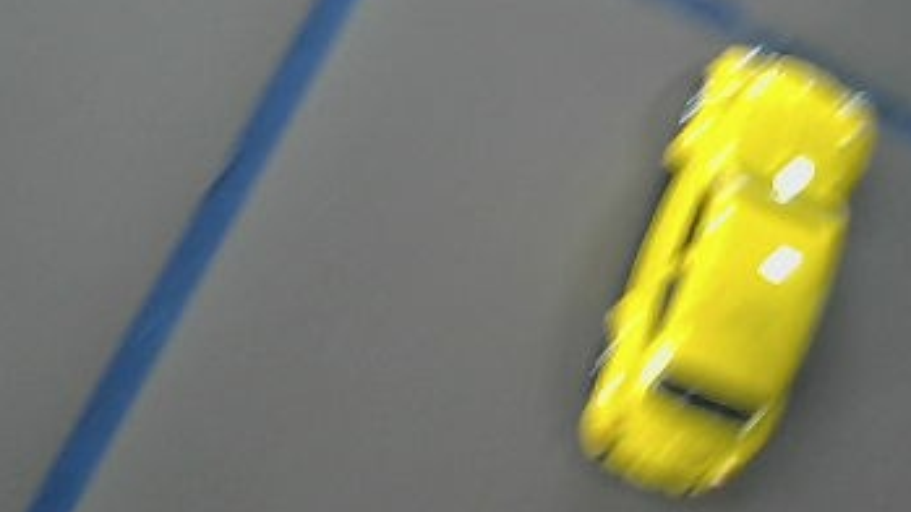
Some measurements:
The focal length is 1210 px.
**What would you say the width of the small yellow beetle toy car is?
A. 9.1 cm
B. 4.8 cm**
B

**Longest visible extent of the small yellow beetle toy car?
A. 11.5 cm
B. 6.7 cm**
A

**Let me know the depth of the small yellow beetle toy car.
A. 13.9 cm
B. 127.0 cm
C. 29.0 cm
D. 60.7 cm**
C

